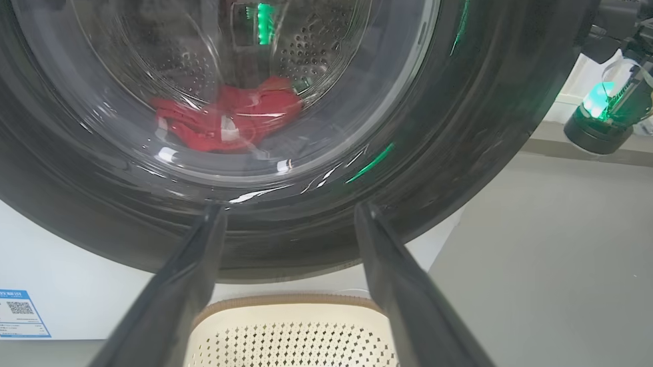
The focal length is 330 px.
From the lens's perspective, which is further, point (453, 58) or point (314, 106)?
point (314, 106)

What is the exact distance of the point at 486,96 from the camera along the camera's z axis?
0.28 metres

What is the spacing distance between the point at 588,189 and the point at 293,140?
4.567ft

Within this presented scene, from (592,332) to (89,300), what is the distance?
2.995 ft

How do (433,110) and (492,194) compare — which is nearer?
(433,110)

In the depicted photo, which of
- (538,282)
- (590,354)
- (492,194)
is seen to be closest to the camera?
(590,354)

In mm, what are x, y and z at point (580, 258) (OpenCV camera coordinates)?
(673, 200, 912)

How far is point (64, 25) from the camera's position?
242 mm

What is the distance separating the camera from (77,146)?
10.09 inches

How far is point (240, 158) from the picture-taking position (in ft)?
1.10

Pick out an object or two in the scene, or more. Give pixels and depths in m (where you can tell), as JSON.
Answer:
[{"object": "washing machine door", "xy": [496, 94]}, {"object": "blue label", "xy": [8, 313], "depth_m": 0.358}]

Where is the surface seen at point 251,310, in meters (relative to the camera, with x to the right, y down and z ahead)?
(-0.097, 0.166, 0.412)

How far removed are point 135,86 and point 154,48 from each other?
1.65 inches

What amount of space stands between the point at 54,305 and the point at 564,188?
1509 millimetres

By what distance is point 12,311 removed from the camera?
1.171 ft

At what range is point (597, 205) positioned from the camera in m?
1.20

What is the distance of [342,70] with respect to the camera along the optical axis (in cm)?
33.7

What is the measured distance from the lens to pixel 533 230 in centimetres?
98.7
